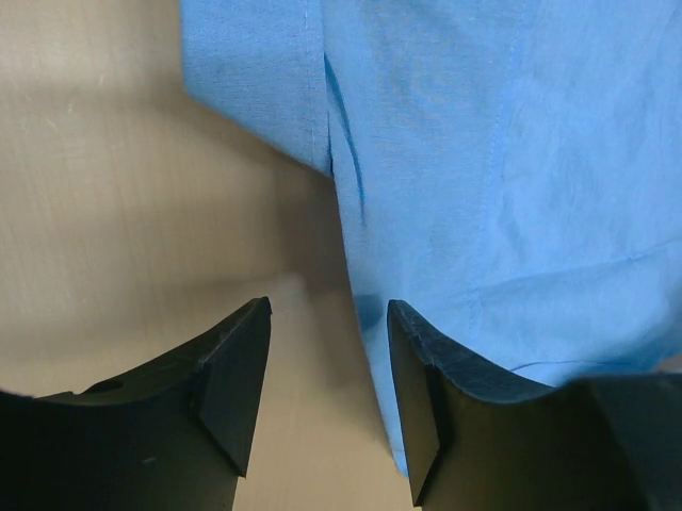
Need the farther of the spot at pixel (x=343, y=184) and the spot at pixel (x=500, y=75) from the camera.

the spot at pixel (x=500, y=75)

In terms of depth, which comes first from the camera: the spot at pixel (x=637, y=34) or the spot at pixel (x=115, y=257)?

the spot at pixel (x=115, y=257)

I'd like the distance from the camera to the spot at pixel (x=645, y=216). Roughly is fine. Write numbers in words.

two hundred thirty-four millimetres

Is the spot at pixel (x=360, y=117) less than 70 millimetres out from the lens?

no

